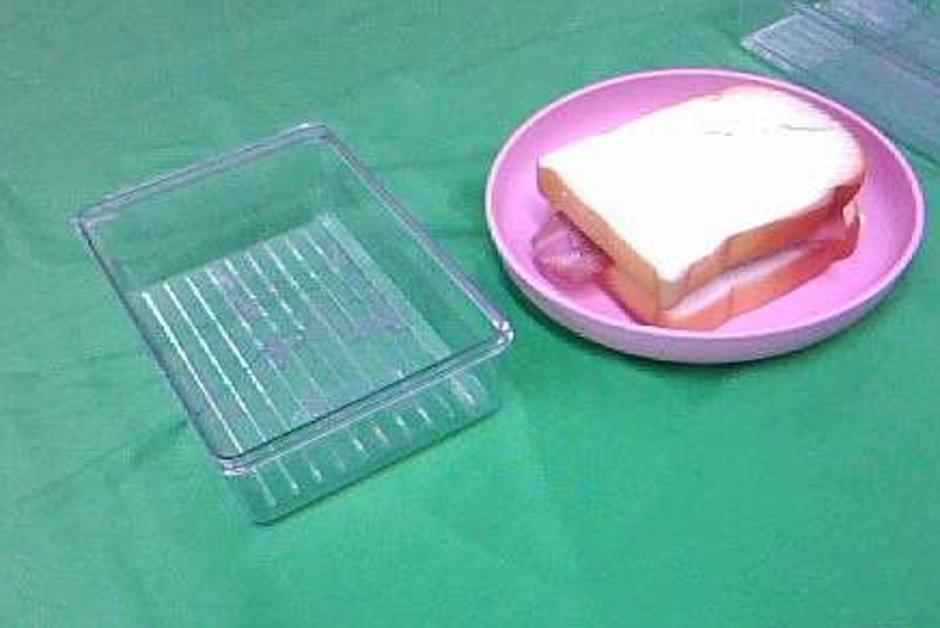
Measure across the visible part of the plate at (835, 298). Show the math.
Physical size ≈ 20.7 cm
Opposite edges: (488, 215), (923, 215)
Size in the image = 923 − 488 = 435 px
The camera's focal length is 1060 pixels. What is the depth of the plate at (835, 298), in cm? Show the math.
Depth = focal length × physical size ÷ size in the image = 1060 × 20.7 ÷ 435 = 50.4 cm
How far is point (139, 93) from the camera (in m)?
0.66
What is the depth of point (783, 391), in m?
0.48
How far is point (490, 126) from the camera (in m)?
0.62
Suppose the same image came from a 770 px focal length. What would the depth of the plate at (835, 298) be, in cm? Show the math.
Depth = focal length × physical size ÷ size in the image = 770 × 20.7 ÷ 435 = 36.6 cm
